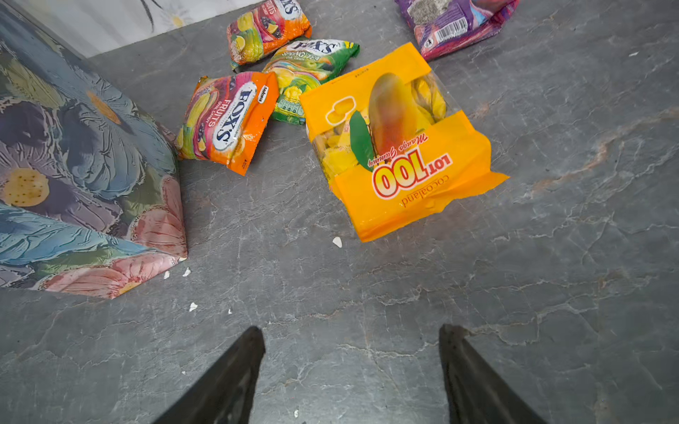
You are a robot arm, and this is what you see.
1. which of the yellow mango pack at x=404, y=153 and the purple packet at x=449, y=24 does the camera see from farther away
purple packet
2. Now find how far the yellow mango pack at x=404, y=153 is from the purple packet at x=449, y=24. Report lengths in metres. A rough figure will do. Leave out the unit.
0.19
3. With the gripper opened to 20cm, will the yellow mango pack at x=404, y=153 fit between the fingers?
Yes
